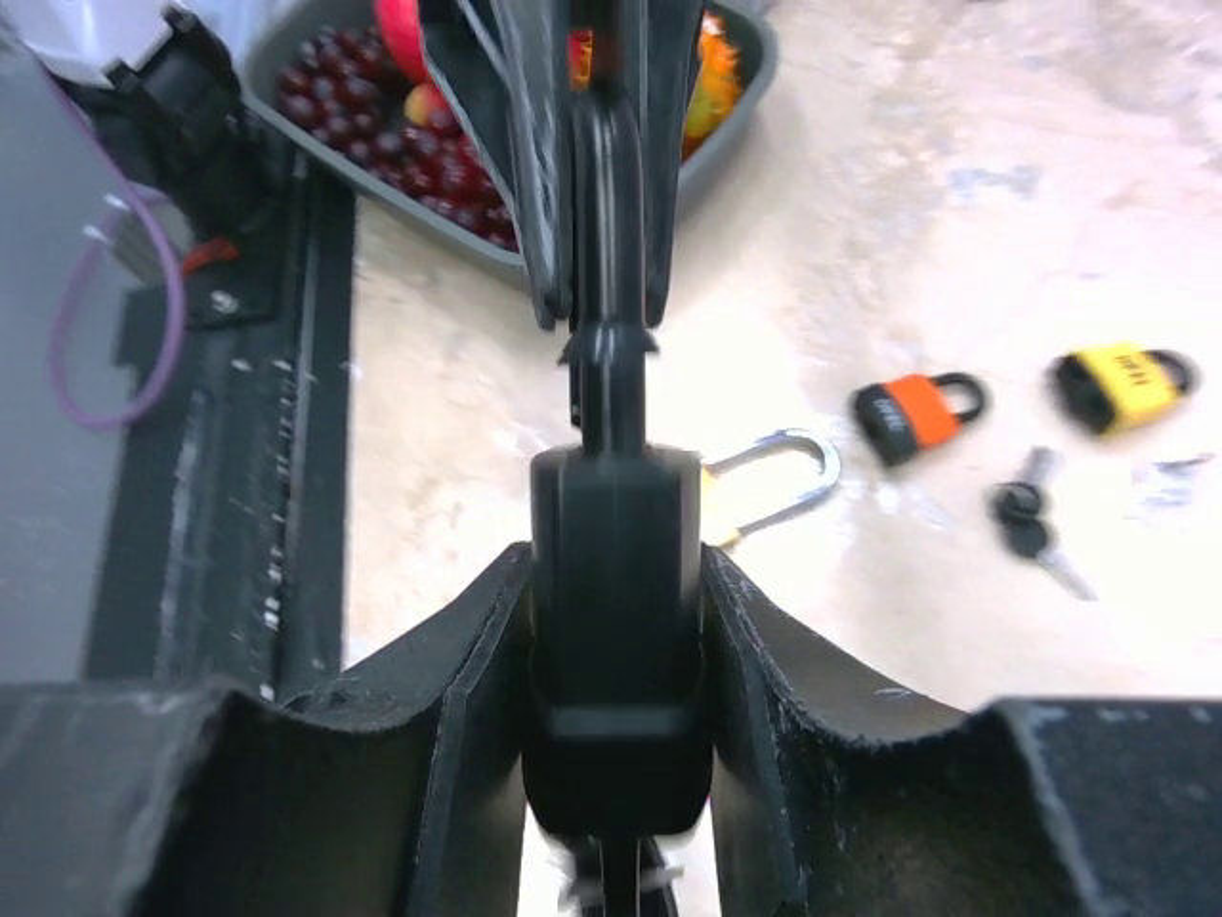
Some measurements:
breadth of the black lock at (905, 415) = 0.042 m.
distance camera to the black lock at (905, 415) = 0.404 m.
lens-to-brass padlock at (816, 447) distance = 0.429 m.
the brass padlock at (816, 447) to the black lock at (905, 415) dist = 0.052 m.
